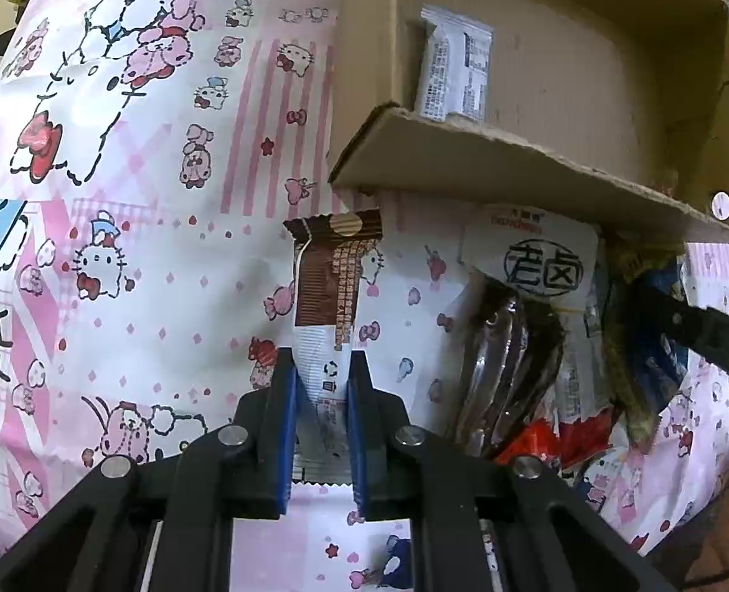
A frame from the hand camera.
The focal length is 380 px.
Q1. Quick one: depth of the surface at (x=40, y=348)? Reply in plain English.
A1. Looks like 12.3 centimeters.

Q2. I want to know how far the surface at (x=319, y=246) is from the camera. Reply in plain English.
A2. About 11.4 centimeters from the camera.

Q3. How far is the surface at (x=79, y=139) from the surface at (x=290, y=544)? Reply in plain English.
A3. My estimate is 21.1 centimeters.

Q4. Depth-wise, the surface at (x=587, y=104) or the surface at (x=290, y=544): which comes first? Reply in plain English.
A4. The surface at (x=290, y=544) is nearer.

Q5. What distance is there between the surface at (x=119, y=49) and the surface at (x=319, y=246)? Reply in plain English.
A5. Close to 17.0 centimeters.

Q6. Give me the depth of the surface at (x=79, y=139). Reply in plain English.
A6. Depth: 13.5 centimeters.

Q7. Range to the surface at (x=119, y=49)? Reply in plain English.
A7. Approximately 14.5 centimeters.

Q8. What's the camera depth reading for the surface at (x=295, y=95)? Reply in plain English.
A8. Roughly 16.5 centimeters from the viewpoint.

